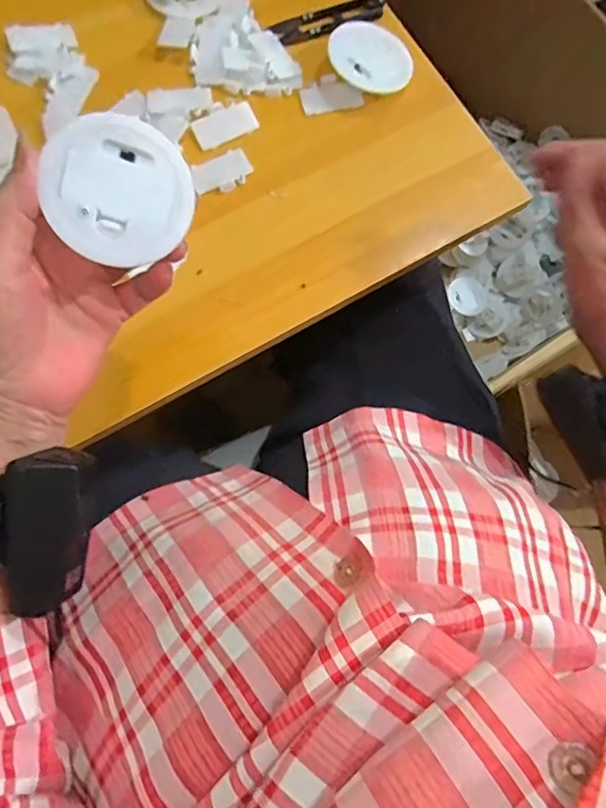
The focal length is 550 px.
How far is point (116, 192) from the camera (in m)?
0.250
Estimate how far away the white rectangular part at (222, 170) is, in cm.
40.4
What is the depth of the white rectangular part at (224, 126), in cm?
41.2
